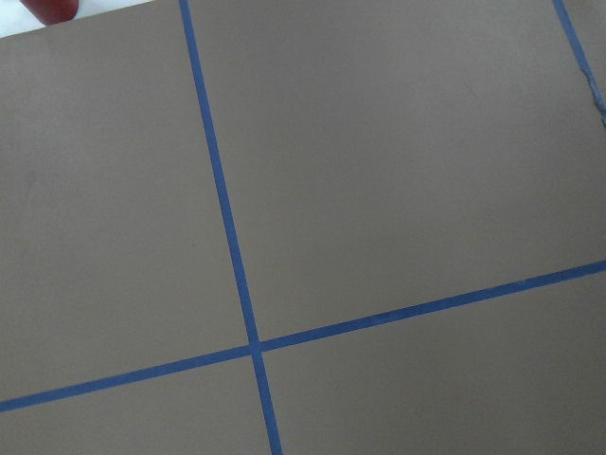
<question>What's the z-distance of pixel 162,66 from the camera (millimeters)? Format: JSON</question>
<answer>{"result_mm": 481}</answer>
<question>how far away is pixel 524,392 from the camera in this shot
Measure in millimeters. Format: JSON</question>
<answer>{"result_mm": 408}</answer>
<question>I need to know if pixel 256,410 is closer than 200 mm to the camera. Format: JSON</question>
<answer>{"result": false}</answer>
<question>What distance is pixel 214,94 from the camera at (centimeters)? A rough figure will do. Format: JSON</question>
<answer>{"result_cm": 47}</answer>
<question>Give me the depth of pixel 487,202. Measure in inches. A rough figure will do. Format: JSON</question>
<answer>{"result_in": 17}</answer>
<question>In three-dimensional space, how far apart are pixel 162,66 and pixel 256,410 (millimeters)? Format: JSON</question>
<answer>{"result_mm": 372}</answer>
